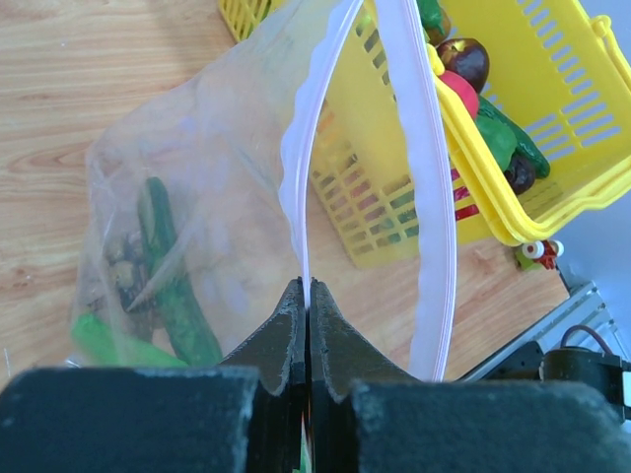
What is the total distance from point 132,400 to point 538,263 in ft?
2.263

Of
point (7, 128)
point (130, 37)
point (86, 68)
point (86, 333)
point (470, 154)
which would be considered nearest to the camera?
point (470, 154)

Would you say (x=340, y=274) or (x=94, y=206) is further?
(x=340, y=274)

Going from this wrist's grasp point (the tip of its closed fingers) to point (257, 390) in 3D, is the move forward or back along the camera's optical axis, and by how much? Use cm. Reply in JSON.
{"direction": "back", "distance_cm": 11.5}

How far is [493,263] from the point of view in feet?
2.056

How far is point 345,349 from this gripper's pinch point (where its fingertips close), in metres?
0.061

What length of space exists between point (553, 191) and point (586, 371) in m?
0.189

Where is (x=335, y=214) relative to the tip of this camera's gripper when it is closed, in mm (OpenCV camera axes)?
(26, -45, 348)

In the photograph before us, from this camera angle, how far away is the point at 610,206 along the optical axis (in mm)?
676

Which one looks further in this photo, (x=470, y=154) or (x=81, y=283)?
(x=81, y=283)

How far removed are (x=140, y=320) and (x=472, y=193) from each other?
0.281 meters

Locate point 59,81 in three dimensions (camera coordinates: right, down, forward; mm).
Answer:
(-253, -154, 417)

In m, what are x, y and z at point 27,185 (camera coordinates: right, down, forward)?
(-0.257, -0.045, 0.374)

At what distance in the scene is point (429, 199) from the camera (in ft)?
0.489

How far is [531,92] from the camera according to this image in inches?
20.92

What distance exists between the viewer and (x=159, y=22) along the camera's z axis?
0.492 metres

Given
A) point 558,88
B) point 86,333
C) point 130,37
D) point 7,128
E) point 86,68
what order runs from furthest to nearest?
point 558,88 > point 130,37 > point 86,68 > point 7,128 > point 86,333

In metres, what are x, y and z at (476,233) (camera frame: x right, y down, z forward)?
(0.125, -0.003, 0.332)

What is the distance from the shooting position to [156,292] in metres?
0.356

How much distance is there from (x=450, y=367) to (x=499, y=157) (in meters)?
0.259

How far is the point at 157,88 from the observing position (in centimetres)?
46.3

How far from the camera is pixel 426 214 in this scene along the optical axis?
15.1 cm

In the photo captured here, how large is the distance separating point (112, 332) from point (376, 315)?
284mm

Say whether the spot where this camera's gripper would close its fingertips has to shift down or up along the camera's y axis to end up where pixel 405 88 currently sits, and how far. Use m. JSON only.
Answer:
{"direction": "up", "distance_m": 0.068}

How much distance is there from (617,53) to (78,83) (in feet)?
1.859

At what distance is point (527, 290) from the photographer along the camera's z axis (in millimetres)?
644

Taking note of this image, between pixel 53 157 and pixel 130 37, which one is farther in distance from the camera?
pixel 130 37
